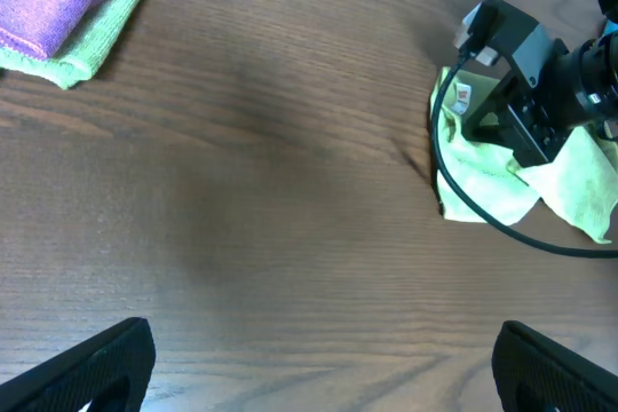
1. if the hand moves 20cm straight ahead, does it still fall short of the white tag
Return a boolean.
true
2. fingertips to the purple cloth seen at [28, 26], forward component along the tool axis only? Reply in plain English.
Roughly 17.7cm.
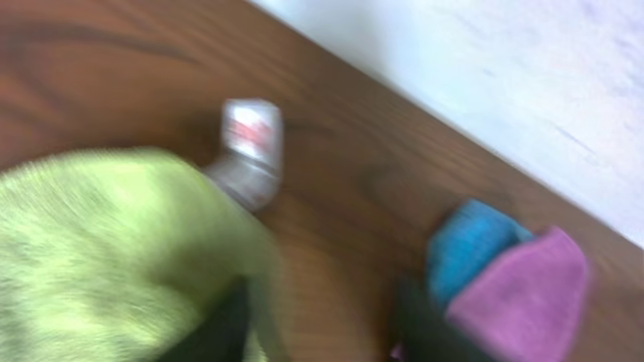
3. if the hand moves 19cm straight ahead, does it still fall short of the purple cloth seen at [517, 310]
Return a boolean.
false
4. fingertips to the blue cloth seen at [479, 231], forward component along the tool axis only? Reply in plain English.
Roughly 17.0cm.
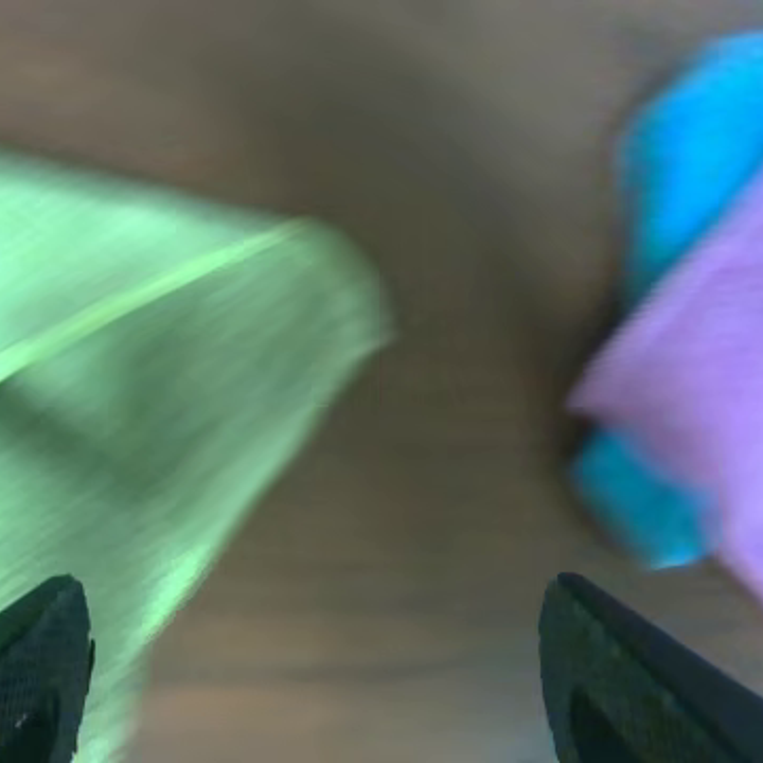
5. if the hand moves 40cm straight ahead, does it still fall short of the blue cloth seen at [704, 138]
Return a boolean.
false
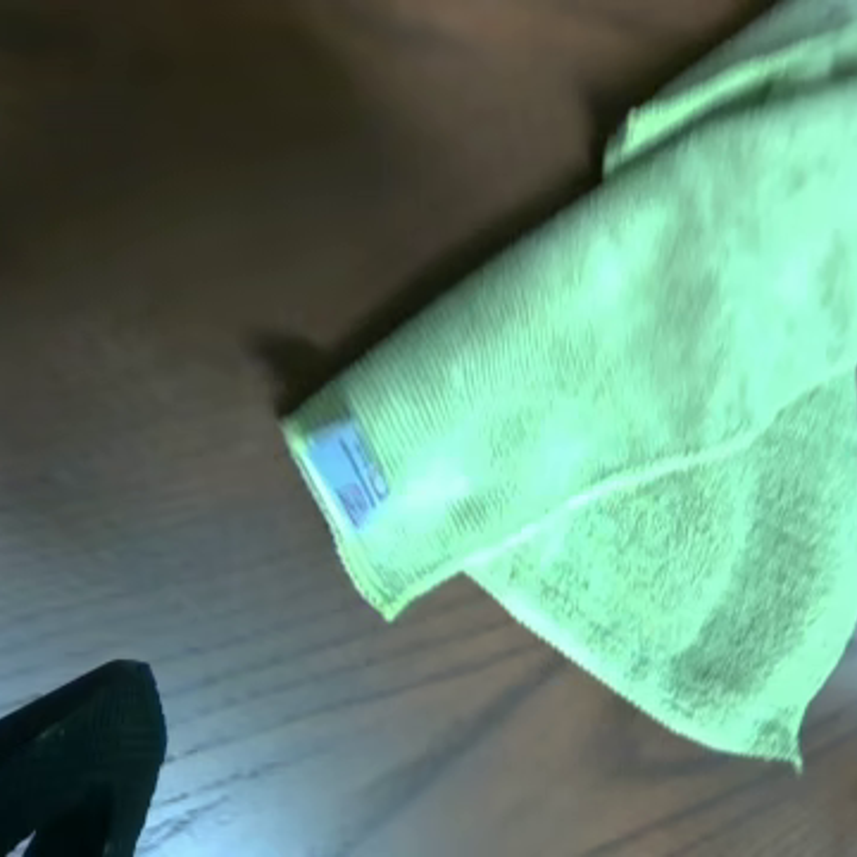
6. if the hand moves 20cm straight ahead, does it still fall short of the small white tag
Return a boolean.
false
